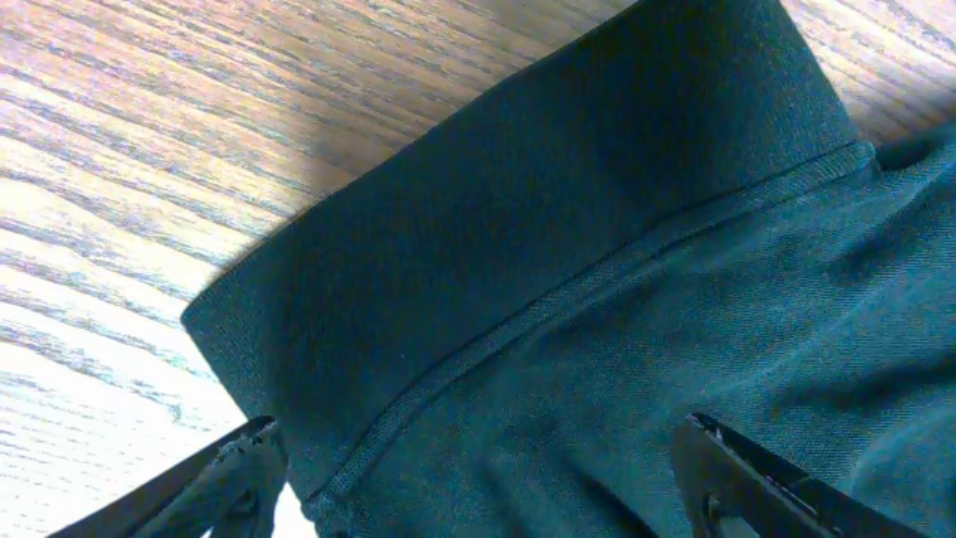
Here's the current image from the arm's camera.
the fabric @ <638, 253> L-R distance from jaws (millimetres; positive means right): +46
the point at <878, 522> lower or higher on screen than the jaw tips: lower
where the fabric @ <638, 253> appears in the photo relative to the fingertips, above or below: above
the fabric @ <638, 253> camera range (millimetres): 141
